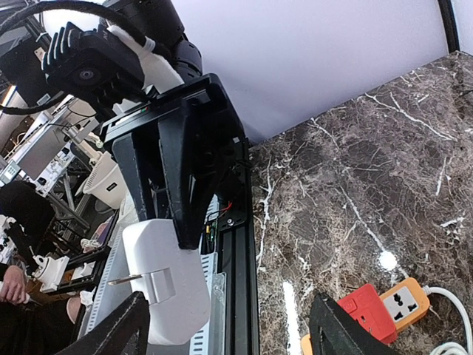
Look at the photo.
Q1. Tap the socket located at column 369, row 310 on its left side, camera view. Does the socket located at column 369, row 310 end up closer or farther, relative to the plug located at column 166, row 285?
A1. farther

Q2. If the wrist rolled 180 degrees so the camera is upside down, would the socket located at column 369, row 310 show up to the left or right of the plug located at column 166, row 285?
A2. left

